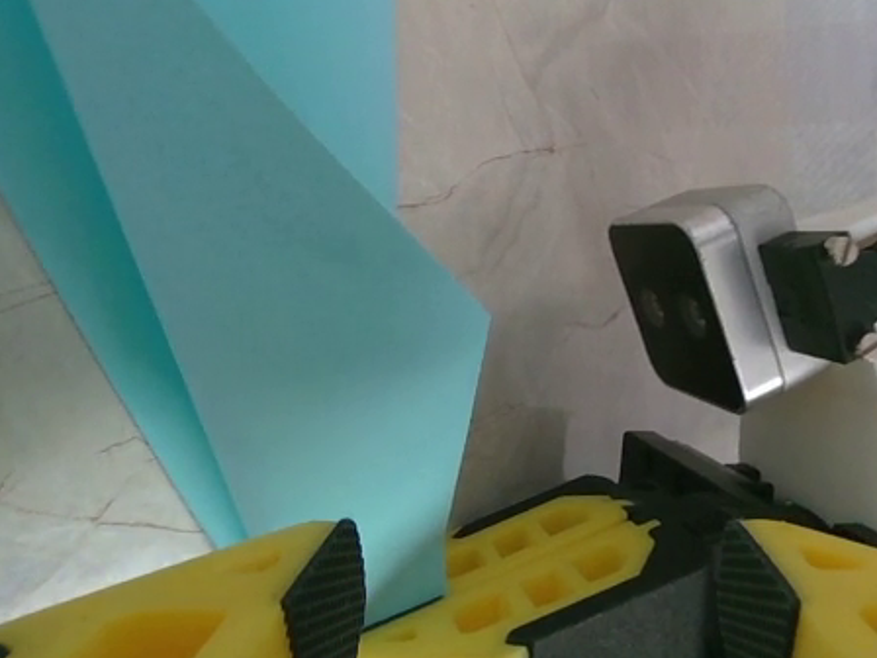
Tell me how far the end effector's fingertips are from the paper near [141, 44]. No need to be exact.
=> about 0.09 metres
